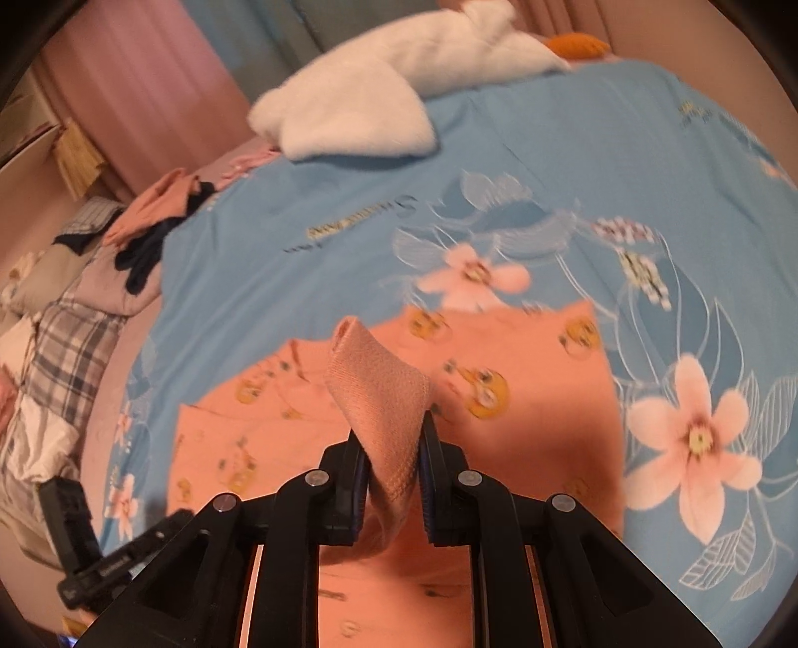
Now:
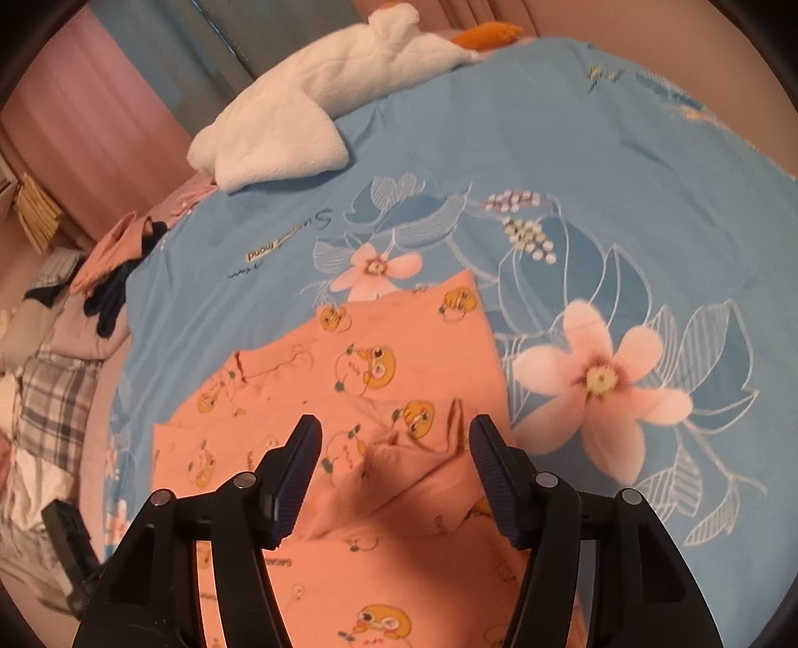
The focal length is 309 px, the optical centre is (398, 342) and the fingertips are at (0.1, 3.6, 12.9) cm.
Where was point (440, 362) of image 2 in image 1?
[560, 401]
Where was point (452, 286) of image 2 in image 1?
[572, 315]
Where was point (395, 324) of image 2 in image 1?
[506, 346]
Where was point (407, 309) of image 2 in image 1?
[521, 331]
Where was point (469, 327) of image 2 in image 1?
[593, 366]
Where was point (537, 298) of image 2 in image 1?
[652, 345]
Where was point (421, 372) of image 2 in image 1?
[539, 409]
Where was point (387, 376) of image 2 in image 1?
[498, 406]
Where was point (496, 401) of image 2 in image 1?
[612, 451]
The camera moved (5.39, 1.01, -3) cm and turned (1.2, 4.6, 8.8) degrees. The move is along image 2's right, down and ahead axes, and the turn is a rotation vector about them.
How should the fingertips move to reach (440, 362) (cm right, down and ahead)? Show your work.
In image 1: (560, 401)
Lens distortion: too large to triangulate
Depth by eye ≈ 18.4 cm
Right of the camera = (x - centre x) * depth / focal length = (440 - 398) * 18.4 / 309 = 2.5 cm
Down from the camera = (y - centre y) * depth / focal length = (362 - 342) * 18.4 / 309 = 1.2 cm
Offset = (right, down, depth) - fingertips = (2.5, 1.2, 18.4) - (0.1, 3.6, 12.9) = (2.4, -2.4, 5.5) cm
Would closing now pinch that exact spot? no
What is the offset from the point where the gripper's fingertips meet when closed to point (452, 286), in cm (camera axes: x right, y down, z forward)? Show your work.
In image 1: (572, 315)
Lens distortion: too large to triangulate
Depth by eye ≈ 20.5 cm
Right of the camera ≈ 3.6 cm
Down from the camera ≈ -3.9 cm
Offset = (right, down, depth) - fingertips = (3.6, -3.9, 20.5) - (0.1, 3.6, 12.9) = (3.5, -7.5, 7.6) cm
Would closing now pinch that exact spot? no
